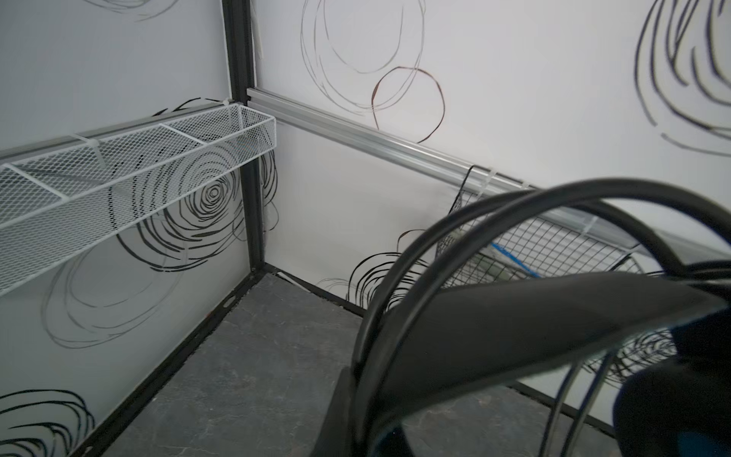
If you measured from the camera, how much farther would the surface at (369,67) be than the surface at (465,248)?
Approx. 13.7 in

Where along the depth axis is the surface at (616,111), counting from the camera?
Approx. 13.1 in

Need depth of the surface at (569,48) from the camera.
Approx. 12.5 in

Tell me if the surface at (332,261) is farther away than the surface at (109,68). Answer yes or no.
Yes

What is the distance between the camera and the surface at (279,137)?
Approx. 21.7 in

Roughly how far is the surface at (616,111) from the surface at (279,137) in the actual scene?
Approx. 22.0 in

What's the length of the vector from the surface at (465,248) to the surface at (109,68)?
Approx. 17.4 in

